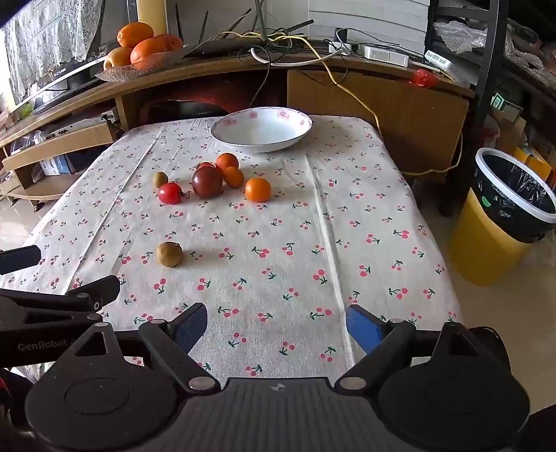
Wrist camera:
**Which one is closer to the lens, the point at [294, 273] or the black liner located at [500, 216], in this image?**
point at [294, 273]

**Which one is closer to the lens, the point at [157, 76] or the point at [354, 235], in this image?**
point at [354, 235]

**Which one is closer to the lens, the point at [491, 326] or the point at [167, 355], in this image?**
point at [167, 355]

